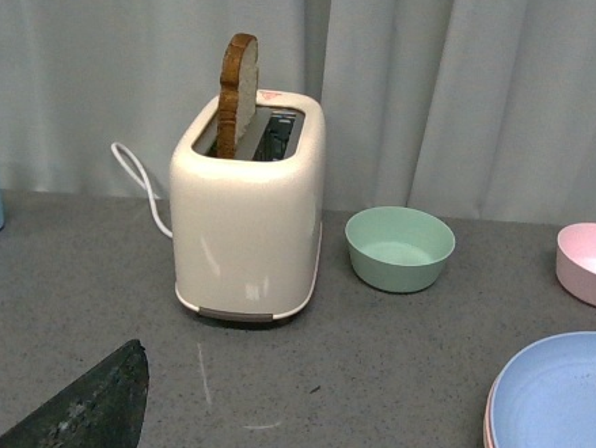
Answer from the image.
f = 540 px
Input: Which object, the blue plate at pixel 565,444 or the point at 226,379, has more distance to the camera?
Output: The point at 226,379 is further.
Input: Depth of the point at 388,403 from the viewer?
Output: Depth: 435 millimetres.
Input: what depth is the point at 139,38 at
Output: 658 millimetres.
Input: What's the distance to the point at 141,154 from the camera position?
Output: It's 731 millimetres away.
Input: what's the real distance the point at 534,209 to the blue plate at pixel 565,444
Output: ~377 millimetres
Input: What's the range from the camera to the point at 126,98?
Output: The point at 126,98 sits about 697 millimetres away.
